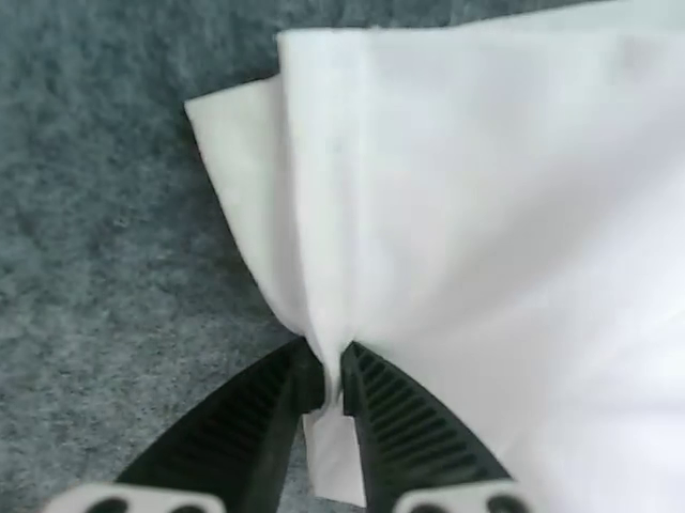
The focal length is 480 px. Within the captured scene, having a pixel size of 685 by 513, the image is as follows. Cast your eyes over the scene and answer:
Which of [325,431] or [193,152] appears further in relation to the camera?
[325,431]

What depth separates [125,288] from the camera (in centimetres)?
11.6

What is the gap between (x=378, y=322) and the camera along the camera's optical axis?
125 millimetres

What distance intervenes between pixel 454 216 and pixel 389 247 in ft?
0.055

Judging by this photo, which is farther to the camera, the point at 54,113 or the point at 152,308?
the point at 152,308

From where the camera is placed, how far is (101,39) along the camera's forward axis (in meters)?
0.089

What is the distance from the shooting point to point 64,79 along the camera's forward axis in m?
0.090

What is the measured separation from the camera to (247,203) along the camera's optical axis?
0.105m

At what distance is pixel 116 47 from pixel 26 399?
9.6cm

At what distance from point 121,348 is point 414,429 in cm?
8.0

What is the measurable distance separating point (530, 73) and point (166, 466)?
0.331 feet

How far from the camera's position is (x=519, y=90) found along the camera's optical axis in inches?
3.94

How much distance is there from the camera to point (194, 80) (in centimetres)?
9.6

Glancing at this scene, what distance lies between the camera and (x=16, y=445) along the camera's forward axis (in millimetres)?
137

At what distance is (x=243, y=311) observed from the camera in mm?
124

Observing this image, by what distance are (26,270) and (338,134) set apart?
75 mm

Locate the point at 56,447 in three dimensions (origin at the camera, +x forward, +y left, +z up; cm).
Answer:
(14.0, 8.6, -5.5)

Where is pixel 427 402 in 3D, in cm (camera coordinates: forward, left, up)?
(9.9, -1.5, -3.0)

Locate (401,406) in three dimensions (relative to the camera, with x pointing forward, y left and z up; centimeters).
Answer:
(9.9, -1.0, -3.1)

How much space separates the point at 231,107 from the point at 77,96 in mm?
29
